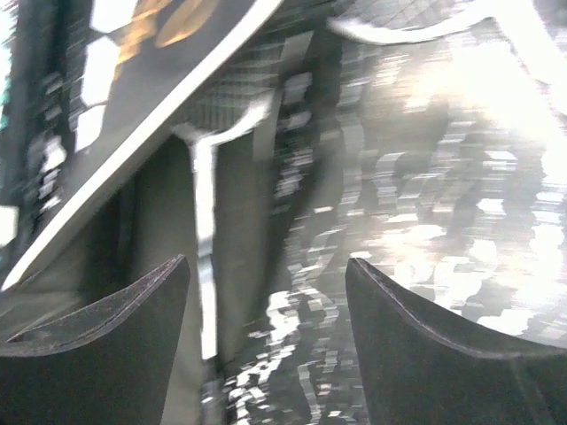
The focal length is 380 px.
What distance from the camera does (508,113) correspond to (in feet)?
0.85

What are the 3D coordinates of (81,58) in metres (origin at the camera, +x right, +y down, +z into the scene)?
(-0.202, -0.153, 0.374)

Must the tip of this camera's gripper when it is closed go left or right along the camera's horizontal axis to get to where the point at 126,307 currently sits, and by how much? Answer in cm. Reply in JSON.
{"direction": "left", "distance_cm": 3.2}

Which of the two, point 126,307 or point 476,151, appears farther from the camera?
point 476,151

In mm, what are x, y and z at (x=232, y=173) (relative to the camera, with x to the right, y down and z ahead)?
(-46, -35, 344)

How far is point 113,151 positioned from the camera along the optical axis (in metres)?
0.20

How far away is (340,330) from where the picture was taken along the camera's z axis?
0.34m

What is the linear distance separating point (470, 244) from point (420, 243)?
35 mm

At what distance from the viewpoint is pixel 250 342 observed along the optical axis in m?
0.38

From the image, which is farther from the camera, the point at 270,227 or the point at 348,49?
the point at 270,227

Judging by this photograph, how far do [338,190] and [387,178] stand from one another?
40 millimetres

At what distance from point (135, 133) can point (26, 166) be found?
30.6 cm

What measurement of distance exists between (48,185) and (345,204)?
345 millimetres

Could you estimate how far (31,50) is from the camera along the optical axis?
365mm

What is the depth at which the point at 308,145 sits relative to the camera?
0.31 meters

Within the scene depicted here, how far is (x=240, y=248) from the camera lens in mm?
361

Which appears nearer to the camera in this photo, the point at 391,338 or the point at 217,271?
the point at 391,338

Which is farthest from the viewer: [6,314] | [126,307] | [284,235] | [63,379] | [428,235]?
[284,235]

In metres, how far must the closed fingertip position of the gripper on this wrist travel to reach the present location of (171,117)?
0.09

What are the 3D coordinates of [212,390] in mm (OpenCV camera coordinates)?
(-80, 199, 420)

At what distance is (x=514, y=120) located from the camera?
10.19 inches

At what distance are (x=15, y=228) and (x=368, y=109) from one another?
422mm

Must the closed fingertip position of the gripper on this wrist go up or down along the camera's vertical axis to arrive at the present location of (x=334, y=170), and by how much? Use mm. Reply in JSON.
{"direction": "up", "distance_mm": 55}

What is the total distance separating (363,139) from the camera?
0.974 feet

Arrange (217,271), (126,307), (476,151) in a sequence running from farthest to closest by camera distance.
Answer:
(217,271), (476,151), (126,307)

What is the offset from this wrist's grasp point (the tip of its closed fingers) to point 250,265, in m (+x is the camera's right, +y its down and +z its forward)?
(-0.025, 0.028, 0.213)

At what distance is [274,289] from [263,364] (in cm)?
8.6
